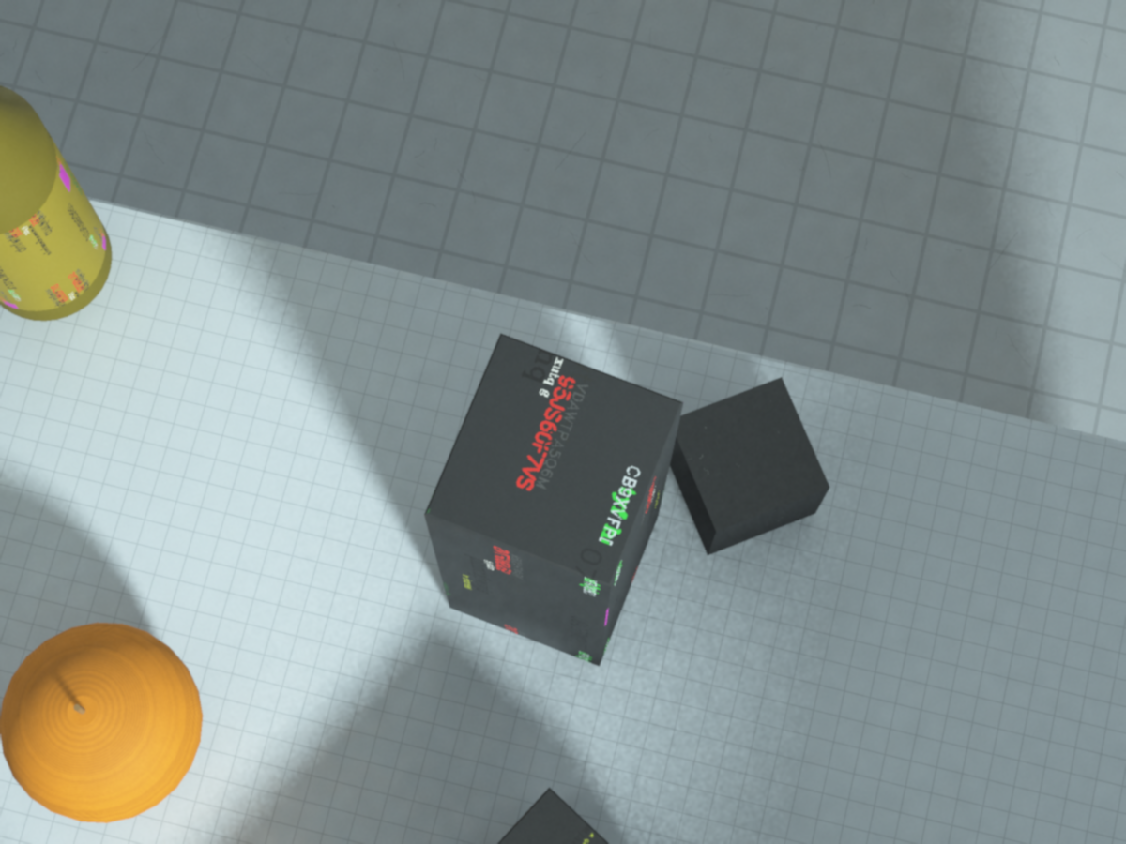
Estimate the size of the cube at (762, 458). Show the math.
Real span ≈ 6.2 cm
Edge pixels: (681, 491), (809, 440)
Span in the image = √((809 − 681)² + (491 − 440)²) = 138 px
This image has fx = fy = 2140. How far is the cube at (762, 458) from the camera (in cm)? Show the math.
Distance = focal length × real span / span in the image = 2140 × 6.2 / 138 = 96.1 cm
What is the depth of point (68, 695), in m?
0.842
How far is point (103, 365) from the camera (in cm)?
95.5
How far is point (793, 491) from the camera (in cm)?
88.8
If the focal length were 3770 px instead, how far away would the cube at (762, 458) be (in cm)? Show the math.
Distance = focal length × real span / span in the image = 3770 × 6.2 / 138 = 169.4 cm
